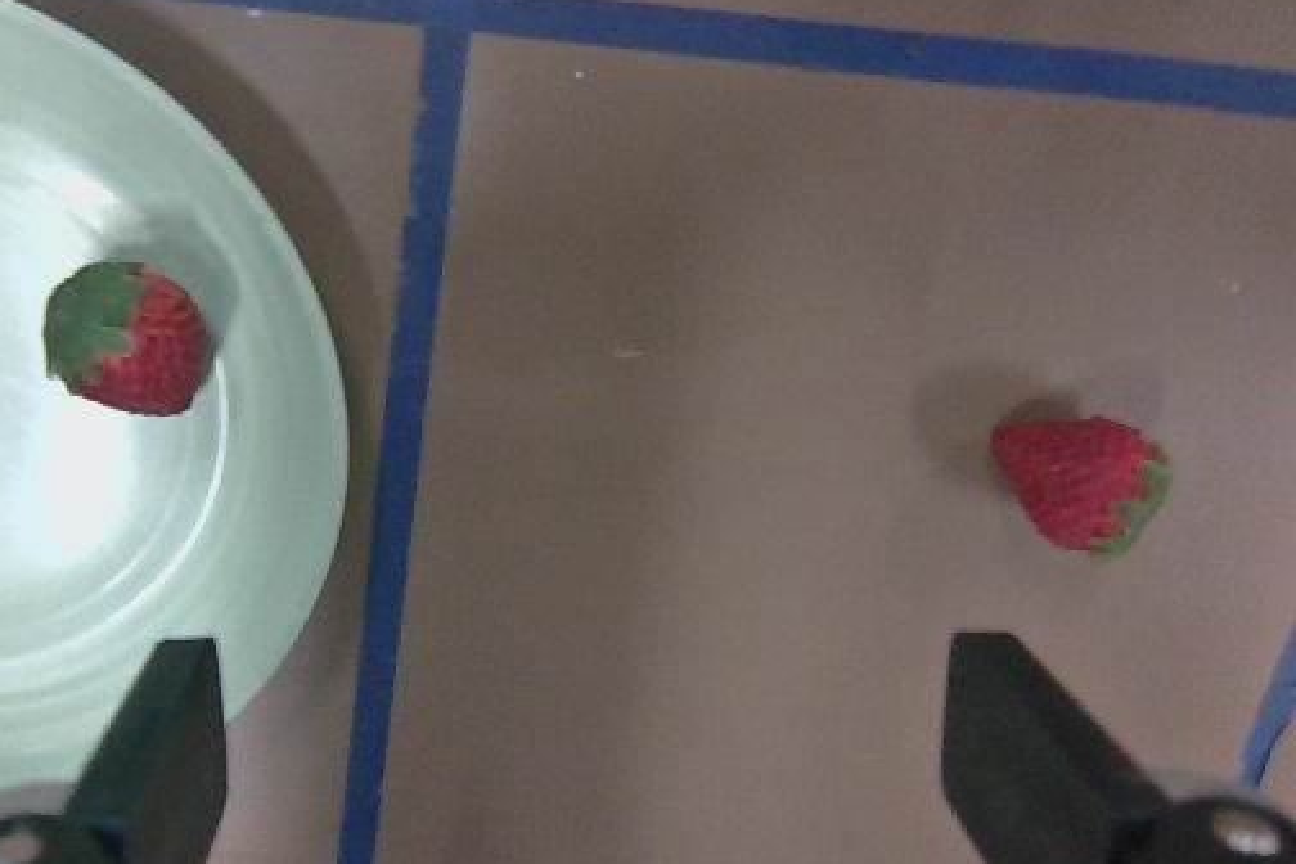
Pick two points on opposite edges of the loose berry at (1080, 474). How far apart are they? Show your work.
Actual size ≈ 3.0 cm
Edge pixels: (1080, 417), (1080, 551)
Size in pixels = 551 - 417 = 134 px
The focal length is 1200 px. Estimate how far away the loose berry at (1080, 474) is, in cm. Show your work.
Depth = focal length · actual size / size in pixels = 1200 · 3.0 / 134 = 26.9 cm
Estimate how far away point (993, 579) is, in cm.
30.3
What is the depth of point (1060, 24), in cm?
25.7
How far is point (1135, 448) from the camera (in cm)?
26.8
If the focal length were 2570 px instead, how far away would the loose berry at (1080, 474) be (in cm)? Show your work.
Depth = focal length · actual size / size in pixels = 2570 · 3.0 / 134 = 57.5 cm
